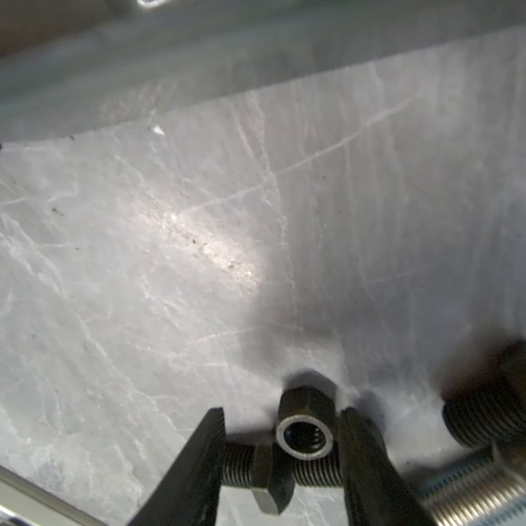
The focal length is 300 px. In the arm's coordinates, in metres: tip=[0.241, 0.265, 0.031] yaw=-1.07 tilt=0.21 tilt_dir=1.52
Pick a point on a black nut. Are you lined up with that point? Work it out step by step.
Black nut: pixel (305, 435)
Going straight down, the gripper lands at: (286, 386)
Offset right in the image ≈ 0.008 m
Offset up in the image ≈ -0.015 m
Image right, in the arm's axes = (cos(yaw), sin(yaw)) = (cos(-1.07), sin(-1.07)) = (0.480, -0.877)
Image up, in the arm's axes = (-sin(yaw), cos(yaw)) = (0.877, 0.480)
Move = offset right · image right + offset up · image up = 0.008 · (0.480, -0.877) + (-0.015) · (0.877, 0.480) = (-0.009, -0.014) m
Target = tip + move = (0.241, 0.265) + (-0.009, -0.014) = (0.232, 0.251) m
Distance to move = √((-0.009)² + (-0.014)²) = 0.017 m
Lined up (within 0.02 m)? 0.017 < 0.02, so yes
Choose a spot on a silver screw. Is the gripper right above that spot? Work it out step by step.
Silver screw: pixel (475, 494)
Going straight down, the gripper lands at: (286, 386)
Offset right in the image ≈ 0.065 m
Offset up in the image ≈ -0.024 m
Image right, in the arm's axes = (cos(yaw), sin(yaw)) = (cos(-1.07), sin(-1.07)) = (0.480, -0.877)
Image up, in the arm's axes = (-sin(yaw), cos(yaw)) = (0.877, 0.480)
Move = offset right · image right + offset up · image up = 0.065 · (0.480, -0.877) + (-0.024) · (0.877, 0.480) = (0.010, -0.069) m
Target = tip + move = (0.241, 0.265) + (0.010, -0.069) = (0.251, 0.196) m
Distance to move = √(0.010² + (-0.069)²) = 0.070 m
Lined up (within 0.02 m)? 0.070 ≥ 0.02, so no
